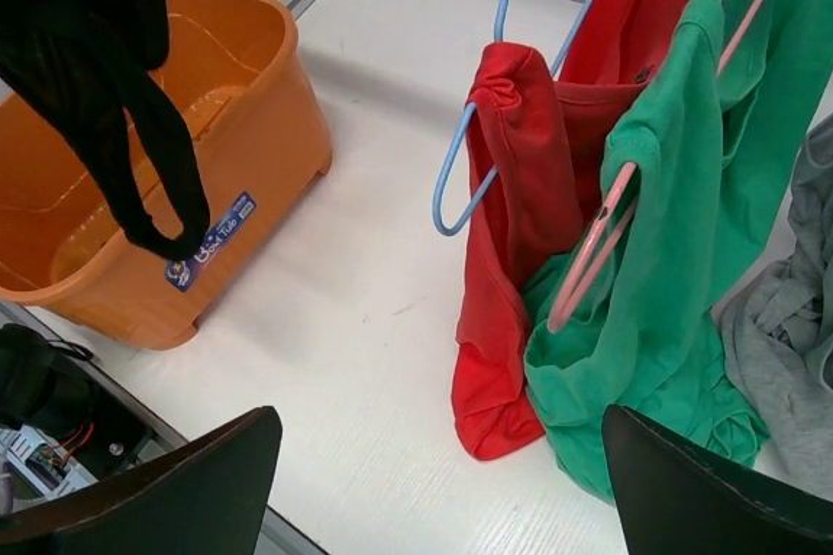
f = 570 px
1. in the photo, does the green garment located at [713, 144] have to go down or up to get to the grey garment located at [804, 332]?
down
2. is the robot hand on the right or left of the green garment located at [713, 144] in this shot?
left
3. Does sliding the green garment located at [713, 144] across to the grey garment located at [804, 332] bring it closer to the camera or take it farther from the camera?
farther
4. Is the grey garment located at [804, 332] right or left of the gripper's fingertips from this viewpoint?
right
